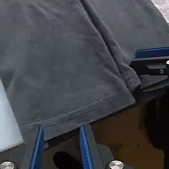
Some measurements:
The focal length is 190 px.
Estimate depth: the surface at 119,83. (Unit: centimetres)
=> The surface at 119,83 sits about 17.4 centimetres away.
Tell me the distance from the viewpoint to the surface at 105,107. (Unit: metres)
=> Depth: 0.162 metres.
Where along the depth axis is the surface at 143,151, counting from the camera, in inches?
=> Approximately 24.4 inches.
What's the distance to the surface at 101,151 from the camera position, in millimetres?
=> Its depth is about 91 millimetres.
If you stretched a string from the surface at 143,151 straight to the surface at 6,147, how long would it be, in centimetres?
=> Straight line: 59.1 centimetres.
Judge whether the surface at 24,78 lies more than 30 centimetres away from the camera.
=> no
